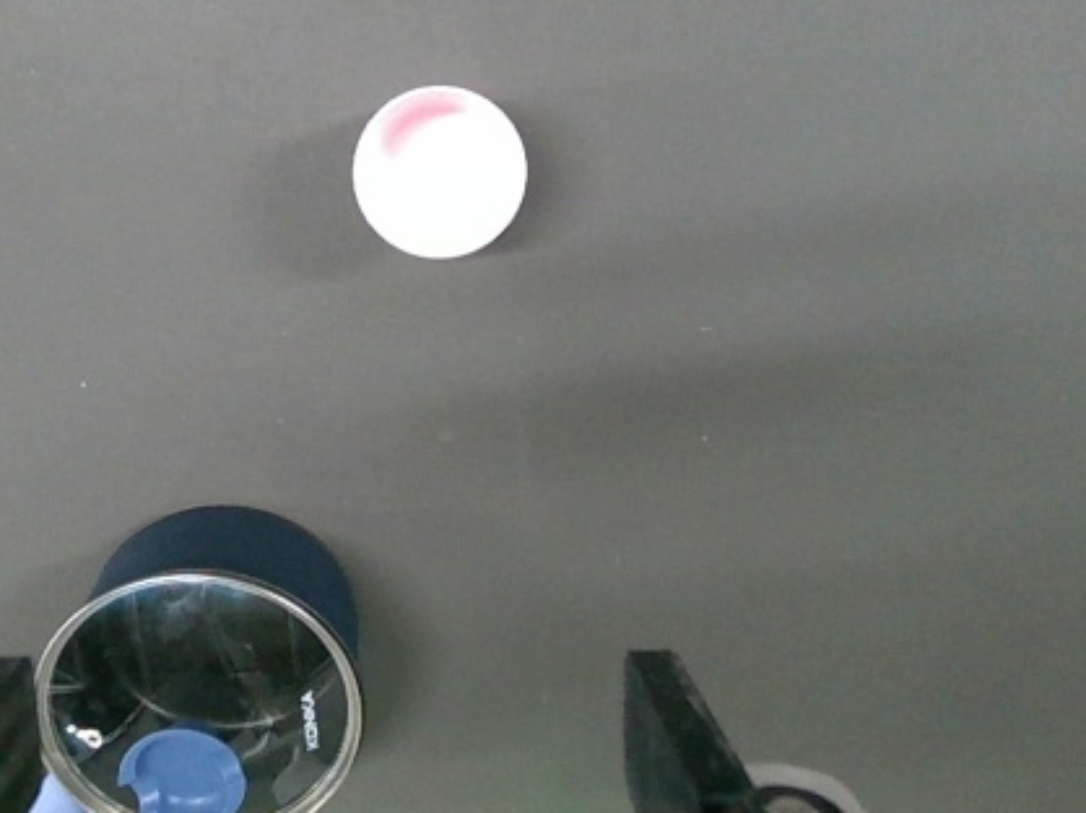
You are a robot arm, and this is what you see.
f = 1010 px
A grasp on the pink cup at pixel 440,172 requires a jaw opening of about 7.8 cm.
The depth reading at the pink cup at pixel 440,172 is 45.5 cm.
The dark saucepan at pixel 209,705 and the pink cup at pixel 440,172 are 30.2 cm apart.
